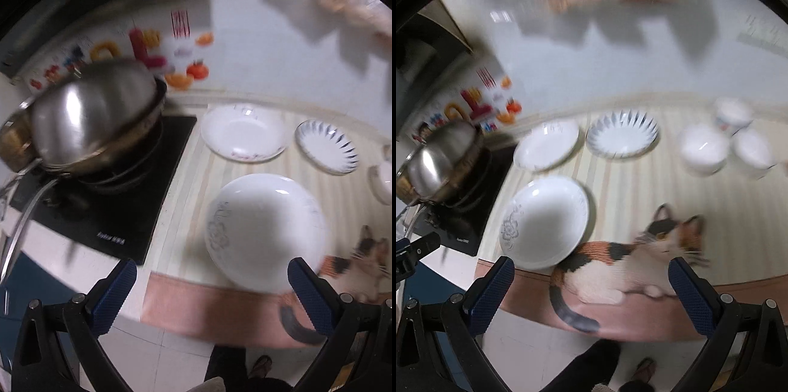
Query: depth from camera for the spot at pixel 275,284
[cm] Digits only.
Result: 25.7
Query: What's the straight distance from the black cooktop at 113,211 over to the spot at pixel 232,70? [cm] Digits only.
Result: 44.6
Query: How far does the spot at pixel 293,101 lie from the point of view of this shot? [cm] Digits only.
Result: 41.5
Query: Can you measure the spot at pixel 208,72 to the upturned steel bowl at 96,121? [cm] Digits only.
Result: 33.8
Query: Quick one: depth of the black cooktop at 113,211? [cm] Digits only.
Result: 36.4
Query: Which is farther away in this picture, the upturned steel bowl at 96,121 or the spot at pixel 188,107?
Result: spot at pixel 188,107
